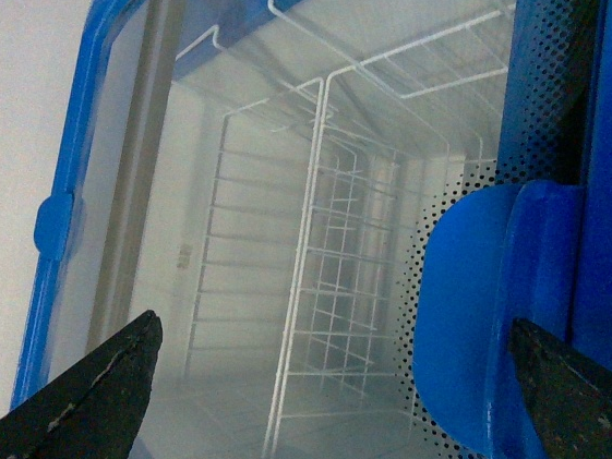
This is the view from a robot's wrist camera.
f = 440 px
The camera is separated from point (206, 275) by 60 centimetres.
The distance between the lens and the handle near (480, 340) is 11 centimetres.
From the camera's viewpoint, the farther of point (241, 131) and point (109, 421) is point (241, 131).
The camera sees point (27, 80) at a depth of 52 centimetres.
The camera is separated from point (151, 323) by 9 centimetres.
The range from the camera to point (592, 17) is 13 centimetres.
